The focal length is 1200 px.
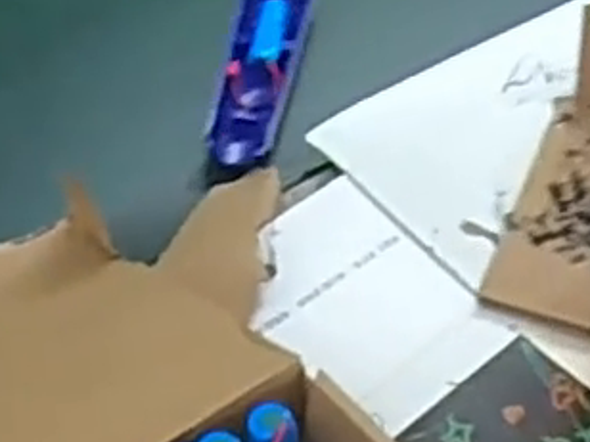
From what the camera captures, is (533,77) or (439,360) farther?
(533,77)

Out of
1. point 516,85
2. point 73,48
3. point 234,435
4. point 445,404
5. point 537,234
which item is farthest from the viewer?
point 73,48

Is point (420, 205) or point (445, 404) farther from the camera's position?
point (420, 205)

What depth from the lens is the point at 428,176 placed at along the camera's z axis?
54.6cm

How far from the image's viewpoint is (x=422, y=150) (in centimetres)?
55.7

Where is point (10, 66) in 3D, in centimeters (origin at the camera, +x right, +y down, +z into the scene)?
(-15.3, -8.3, 64.1)

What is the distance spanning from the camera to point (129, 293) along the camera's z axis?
1.590 feet

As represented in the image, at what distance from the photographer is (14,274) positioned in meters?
0.50

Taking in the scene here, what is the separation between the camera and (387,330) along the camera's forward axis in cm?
49.4

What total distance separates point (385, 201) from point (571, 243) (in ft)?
0.28

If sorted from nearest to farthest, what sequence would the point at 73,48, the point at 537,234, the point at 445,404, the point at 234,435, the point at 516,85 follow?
1. the point at 234,435
2. the point at 445,404
3. the point at 537,234
4. the point at 516,85
5. the point at 73,48

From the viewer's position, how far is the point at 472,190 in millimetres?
539

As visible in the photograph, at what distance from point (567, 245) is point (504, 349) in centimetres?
5.6

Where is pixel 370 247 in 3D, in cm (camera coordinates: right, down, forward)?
(3.3, 1.2, 52.0)

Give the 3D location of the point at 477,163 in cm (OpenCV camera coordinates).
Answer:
(8.3, -2.6, 54.7)

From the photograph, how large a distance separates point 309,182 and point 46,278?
127 mm

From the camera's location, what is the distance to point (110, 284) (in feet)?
1.61

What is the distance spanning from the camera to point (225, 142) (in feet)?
1.87

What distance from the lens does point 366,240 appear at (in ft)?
1.72

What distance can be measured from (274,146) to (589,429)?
0.652ft

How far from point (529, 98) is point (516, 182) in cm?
5.7

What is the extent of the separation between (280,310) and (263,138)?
11.1cm
